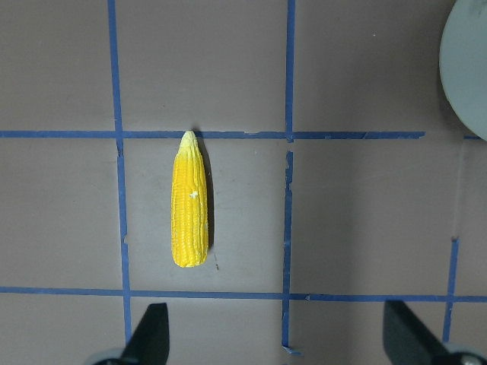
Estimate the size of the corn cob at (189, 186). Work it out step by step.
Actual size ≈ 18.6 cm
Edges: (189, 131), (189, 266)
Size in the image = 266 - 131 = 135 px
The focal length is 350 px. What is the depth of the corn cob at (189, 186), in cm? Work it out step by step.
Distance = focal length · actual size / size in the image = 350 · 18.6 / 135 = 48.2 cm
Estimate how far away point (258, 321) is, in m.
0.534
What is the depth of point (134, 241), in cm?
52.1
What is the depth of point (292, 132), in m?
0.486
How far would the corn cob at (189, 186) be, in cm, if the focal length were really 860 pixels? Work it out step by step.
Distance = focal length · actual size / size in the image = 860 · 18.6 / 135 = 118.5 cm
